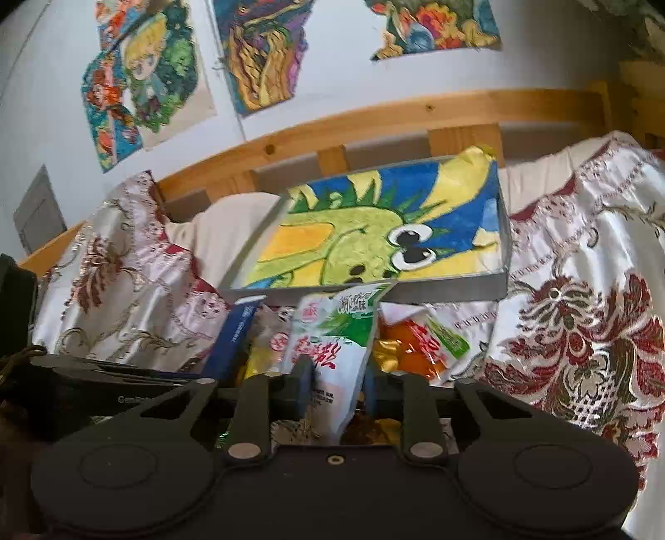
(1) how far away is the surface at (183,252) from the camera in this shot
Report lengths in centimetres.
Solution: about 46.3 cm
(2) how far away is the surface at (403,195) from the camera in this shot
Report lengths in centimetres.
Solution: about 43.6 cm
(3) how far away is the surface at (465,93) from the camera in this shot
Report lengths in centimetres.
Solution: about 37.6 cm
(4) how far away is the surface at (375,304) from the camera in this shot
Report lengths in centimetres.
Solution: about 15.0 cm
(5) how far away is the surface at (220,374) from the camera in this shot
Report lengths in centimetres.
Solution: about 23.0 cm
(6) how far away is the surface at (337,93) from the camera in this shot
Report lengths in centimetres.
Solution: about 48.8 cm
